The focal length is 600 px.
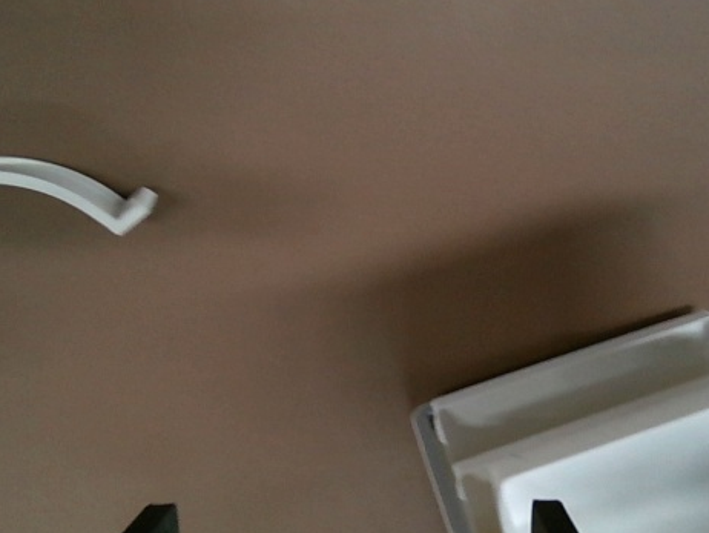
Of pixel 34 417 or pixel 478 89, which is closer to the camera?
pixel 478 89

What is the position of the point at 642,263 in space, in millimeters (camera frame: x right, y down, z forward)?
(231, -3, 462)

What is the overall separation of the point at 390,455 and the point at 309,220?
23.8 centimetres

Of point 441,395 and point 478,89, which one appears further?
point 441,395

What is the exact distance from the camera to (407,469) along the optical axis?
531mm

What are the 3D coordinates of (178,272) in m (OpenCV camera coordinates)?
(-0.115, 0.004, 0.402)

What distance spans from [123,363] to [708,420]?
0.37 metres

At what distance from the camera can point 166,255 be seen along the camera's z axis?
15.53 inches

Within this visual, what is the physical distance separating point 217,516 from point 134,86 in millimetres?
363

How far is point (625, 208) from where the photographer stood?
1.424 ft

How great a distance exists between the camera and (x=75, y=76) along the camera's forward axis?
33.6 centimetres

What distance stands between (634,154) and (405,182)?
0.17 metres

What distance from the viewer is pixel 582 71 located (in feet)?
1.24

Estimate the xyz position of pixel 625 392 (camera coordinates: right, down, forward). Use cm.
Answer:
(23.2, 10.8, 48.9)

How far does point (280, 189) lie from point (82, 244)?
0.418 ft

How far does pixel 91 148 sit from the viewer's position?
1.167ft

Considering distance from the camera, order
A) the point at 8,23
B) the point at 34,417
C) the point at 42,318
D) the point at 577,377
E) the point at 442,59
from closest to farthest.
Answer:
the point at 8,23 < the point at 442,59 < the point at 42,318 < the point at 34,417 < the point at 577,377

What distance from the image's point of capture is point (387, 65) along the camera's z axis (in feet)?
1.18

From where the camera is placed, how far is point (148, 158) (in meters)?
0.36

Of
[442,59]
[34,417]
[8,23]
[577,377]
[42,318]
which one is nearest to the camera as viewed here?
[8,23]

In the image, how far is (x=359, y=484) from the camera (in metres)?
0.53

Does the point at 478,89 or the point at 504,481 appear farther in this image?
the point at 478,89

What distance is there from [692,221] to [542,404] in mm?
190
